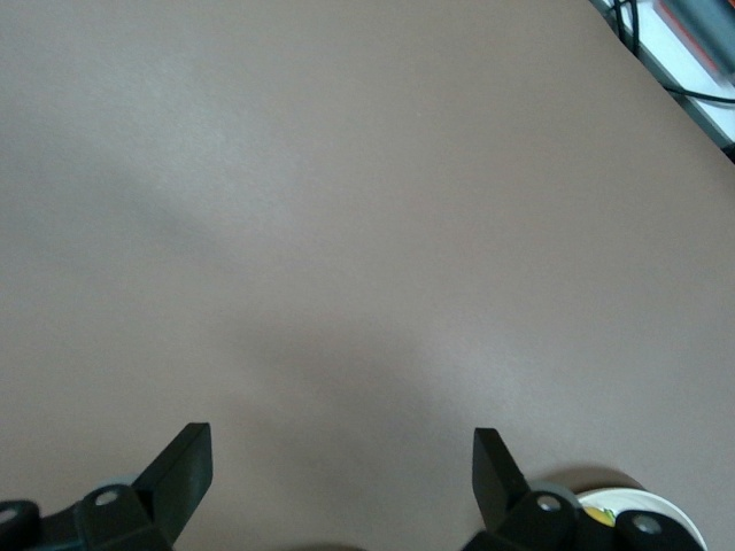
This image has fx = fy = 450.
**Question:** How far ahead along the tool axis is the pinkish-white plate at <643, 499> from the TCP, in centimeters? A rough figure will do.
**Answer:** 20 cm.

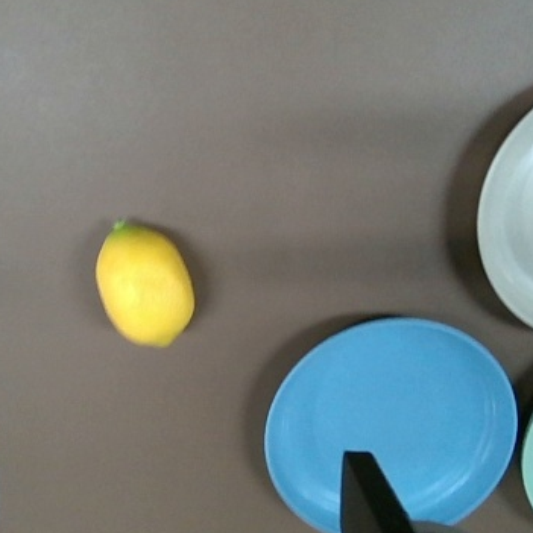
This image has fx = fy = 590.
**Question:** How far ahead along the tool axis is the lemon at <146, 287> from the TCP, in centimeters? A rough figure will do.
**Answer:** 23 cm.

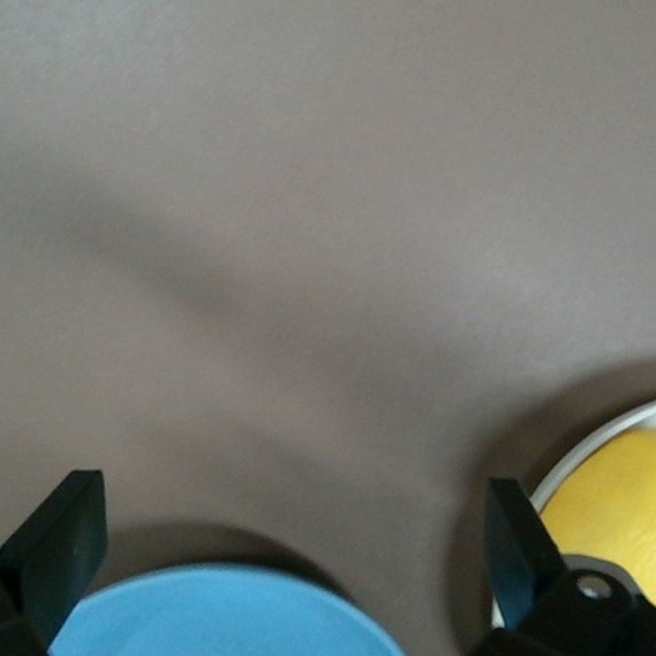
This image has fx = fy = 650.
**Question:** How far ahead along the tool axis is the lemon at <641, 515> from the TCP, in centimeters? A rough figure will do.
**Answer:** 8 cm.

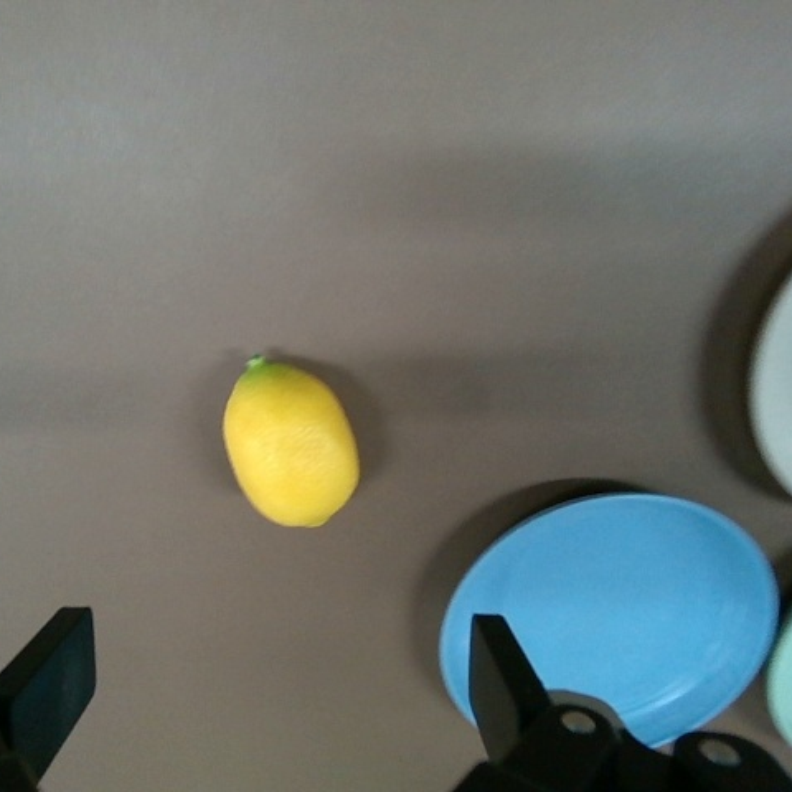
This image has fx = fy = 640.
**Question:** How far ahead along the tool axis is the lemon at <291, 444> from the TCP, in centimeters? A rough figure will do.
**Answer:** 15 cm.

